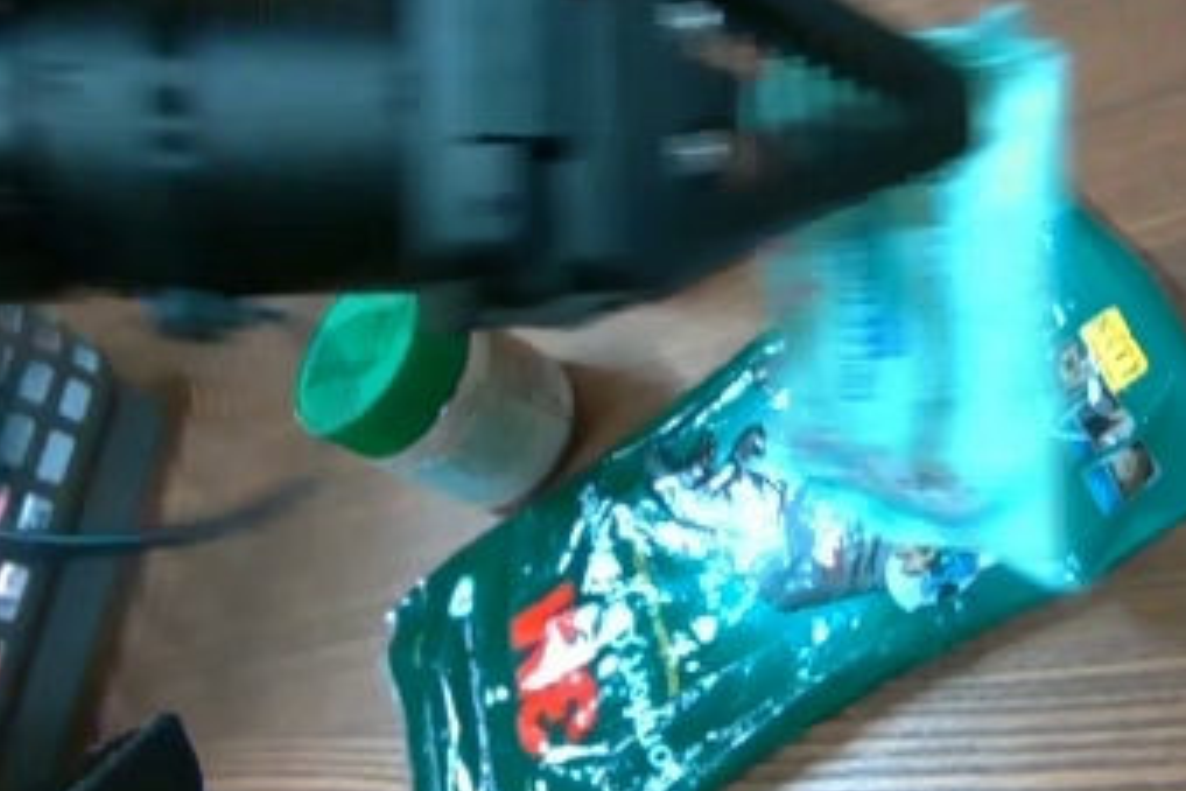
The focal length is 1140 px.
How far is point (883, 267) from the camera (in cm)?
21.3
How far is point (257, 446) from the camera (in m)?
0.575
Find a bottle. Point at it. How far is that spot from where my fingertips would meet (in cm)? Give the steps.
Where the fingertips would meet: at (741, 789), depth ≈ 9.5 cm
Bottle: at (449, 404), depth ≈ 38.5 cm
Ahead = object depth - fingertip depth = 38.5 - 9.5 = 29.0 cm
Right of the fingertips ≈ -10.0 cm
Down from the fingertips ≈ -2.4 cm
Total distance = sqrt(ahead^2 + right^2 + down^2) = sqrt(29.0^2 + (-10.0)^2 + (-2.4)^2) = 30.8 cm
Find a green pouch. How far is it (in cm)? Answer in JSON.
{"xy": [680, 607], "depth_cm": 35.1}
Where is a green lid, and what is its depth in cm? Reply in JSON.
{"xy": [379, 376], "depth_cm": 37.6}
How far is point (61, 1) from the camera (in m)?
0.164
